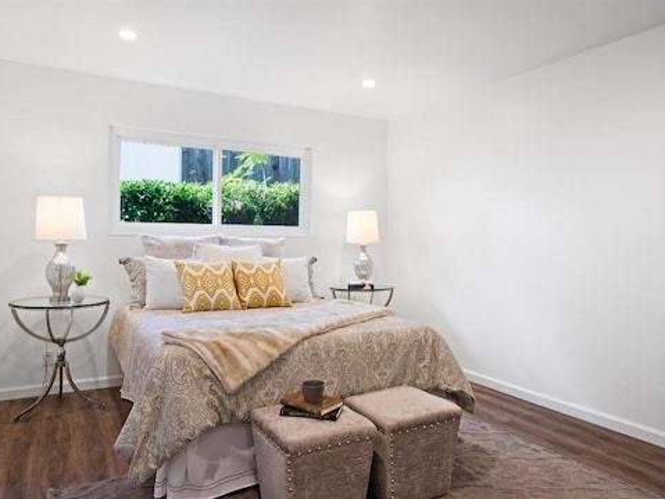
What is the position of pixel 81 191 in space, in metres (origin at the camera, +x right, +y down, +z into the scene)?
(-1.96, -0.45, 3.89)

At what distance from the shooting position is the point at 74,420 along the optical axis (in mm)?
3203

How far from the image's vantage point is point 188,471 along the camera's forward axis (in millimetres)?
2202

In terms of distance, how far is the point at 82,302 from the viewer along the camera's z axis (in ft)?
11.1

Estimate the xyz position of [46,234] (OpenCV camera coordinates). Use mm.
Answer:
(-1897, -101, 3319)

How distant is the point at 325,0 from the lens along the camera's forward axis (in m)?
2.68

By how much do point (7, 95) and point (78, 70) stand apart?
0.52 m

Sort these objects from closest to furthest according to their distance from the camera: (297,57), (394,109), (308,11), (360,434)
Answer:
(360,434)
(308,11)
(297,57)
(394,109)

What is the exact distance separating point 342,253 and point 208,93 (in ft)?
6.48

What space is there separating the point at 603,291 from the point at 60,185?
13.1 feet

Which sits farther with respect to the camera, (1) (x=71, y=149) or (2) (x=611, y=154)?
(1) (x=71, y=149)

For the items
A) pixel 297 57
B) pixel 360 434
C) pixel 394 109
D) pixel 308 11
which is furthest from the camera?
pixel 394 109

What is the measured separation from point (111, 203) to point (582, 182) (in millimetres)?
3559

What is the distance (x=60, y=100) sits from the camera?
3803 mm

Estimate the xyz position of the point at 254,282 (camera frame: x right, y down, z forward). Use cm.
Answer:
(-54, 23, 348)

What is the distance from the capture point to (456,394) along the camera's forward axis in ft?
9.31

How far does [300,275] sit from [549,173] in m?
2.00

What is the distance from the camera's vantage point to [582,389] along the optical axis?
10.9 feet

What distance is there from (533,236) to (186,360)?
2698 mm

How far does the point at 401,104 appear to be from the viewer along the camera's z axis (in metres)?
4.68

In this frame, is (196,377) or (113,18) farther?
(113,18)

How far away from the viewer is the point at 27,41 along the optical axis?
3276 mm

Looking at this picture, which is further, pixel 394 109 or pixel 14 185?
pixel 394 109
